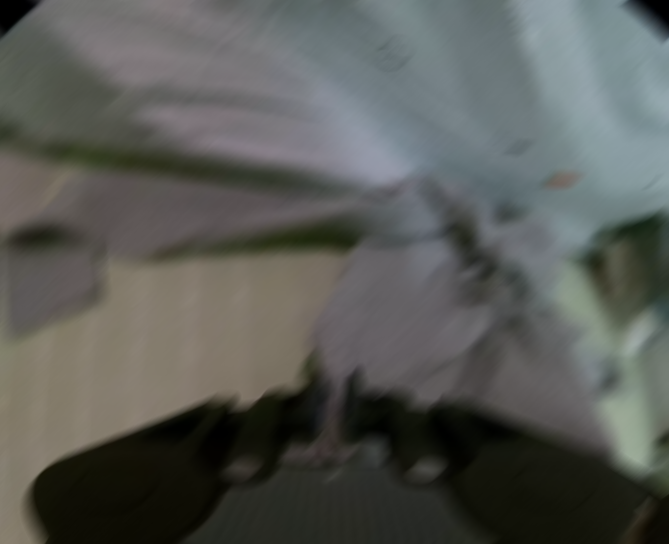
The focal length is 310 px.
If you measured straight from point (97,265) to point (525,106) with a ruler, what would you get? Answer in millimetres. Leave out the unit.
529
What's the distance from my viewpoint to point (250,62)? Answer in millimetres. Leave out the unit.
235
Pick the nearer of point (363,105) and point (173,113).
point (173,113)
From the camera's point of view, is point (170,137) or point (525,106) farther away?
point (525,106)
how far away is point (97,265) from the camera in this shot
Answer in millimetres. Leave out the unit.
210
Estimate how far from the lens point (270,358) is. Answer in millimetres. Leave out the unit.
243
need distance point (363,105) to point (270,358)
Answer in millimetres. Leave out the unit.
290
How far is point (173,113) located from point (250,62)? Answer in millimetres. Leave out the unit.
90
